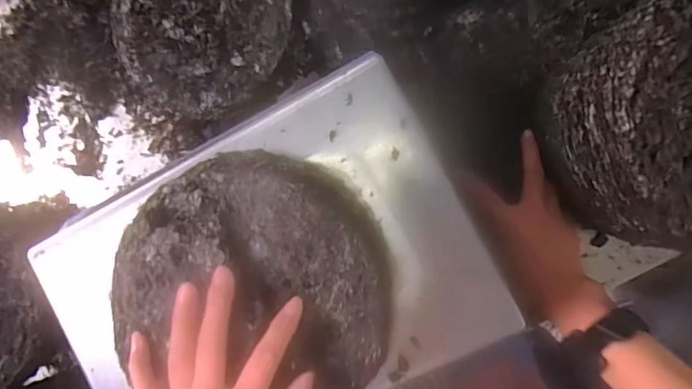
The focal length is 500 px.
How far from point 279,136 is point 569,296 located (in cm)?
26.7

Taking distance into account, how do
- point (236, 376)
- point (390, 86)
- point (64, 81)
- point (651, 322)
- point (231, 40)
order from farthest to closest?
point (651, 322) > point (64, 81) > point (231, 40) > point (390, 86) > point (236, 376)

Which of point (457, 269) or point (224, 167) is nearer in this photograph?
point (224, 167)

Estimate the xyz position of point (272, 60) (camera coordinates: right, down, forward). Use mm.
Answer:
(-77, -139, 517)

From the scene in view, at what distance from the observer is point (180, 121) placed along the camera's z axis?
574 mm

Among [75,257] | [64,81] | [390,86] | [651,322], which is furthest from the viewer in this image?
[651,322]

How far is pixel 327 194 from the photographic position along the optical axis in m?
0.336

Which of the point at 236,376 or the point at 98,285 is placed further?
the point at 98,285

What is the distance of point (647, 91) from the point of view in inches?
11.11

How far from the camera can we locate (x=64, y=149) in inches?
23.35

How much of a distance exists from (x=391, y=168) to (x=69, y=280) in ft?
0.928

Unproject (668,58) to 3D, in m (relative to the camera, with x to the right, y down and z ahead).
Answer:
(0.173, -0.073, 0.278)

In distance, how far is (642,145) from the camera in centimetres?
28.5

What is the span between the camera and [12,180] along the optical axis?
0.601m

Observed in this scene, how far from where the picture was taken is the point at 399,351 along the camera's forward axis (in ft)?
1.233

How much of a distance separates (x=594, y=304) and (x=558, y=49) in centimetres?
24.4

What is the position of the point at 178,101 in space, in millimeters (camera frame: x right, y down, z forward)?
(-183, -101, 538)

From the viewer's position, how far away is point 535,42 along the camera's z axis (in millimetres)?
506

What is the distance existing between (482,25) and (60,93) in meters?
0.495

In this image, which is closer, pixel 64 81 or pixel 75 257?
pixel 75 257

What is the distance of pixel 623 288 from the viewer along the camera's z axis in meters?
0.942

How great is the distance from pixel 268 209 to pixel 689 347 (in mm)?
888

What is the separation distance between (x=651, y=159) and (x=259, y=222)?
0.784 feet
